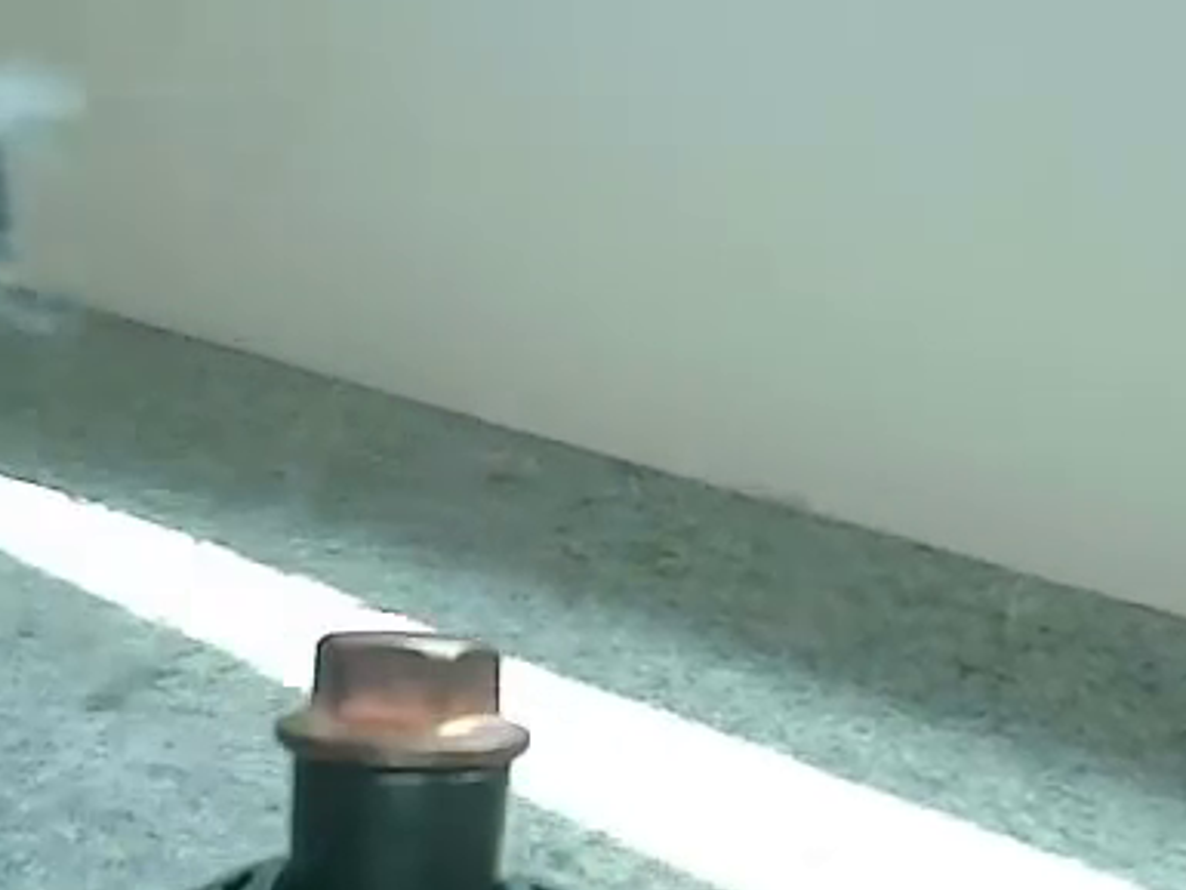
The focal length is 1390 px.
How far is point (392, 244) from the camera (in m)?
0.54
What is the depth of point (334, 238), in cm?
55.2
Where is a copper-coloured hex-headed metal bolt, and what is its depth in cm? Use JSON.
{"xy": [408, 700], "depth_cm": 11.5}
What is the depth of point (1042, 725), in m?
0.38
